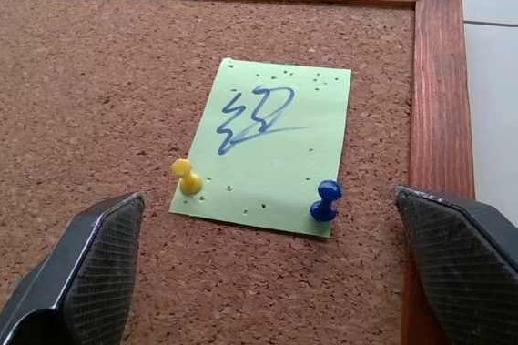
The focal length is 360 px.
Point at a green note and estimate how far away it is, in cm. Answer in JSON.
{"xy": [261, 145], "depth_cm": 12.6}
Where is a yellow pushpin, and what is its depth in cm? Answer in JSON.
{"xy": [186, 177], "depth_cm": 11.6}
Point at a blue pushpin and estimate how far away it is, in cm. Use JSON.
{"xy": [326, 201], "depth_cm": 9.8}
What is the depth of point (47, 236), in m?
0.117
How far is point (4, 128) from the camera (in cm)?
14.8
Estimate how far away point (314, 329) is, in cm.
9.2
